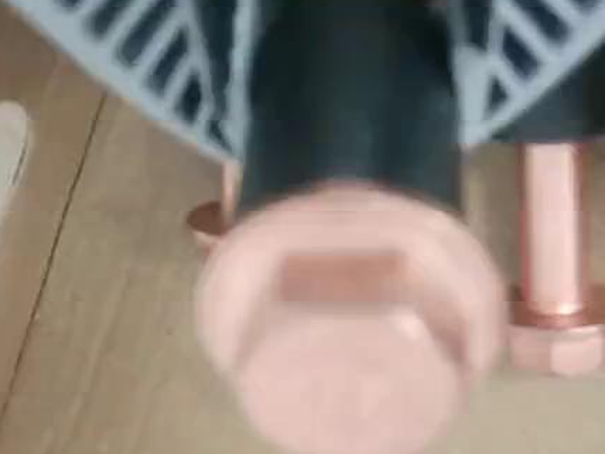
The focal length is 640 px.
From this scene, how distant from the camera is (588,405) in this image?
0.560ft

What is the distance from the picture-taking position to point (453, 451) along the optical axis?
17.2 cm

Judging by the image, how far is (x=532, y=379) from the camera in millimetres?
172

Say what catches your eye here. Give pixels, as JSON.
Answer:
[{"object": "bolt", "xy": [351, 328]}]

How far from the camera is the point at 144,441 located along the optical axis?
6.80 inches
